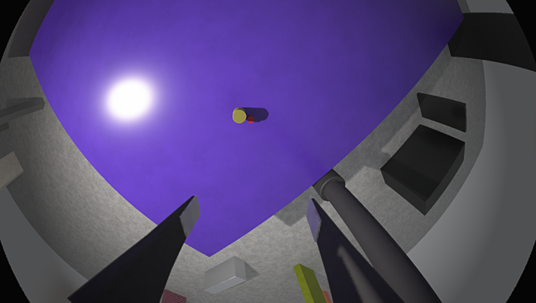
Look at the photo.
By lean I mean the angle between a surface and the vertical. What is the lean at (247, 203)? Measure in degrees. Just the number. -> 90
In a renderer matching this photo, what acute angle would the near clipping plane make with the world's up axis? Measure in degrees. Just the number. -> 66
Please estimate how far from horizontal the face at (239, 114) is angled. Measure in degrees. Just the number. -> 1
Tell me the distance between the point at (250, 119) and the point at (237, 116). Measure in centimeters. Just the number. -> 4.3
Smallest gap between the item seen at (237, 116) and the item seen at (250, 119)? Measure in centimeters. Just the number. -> 0.6
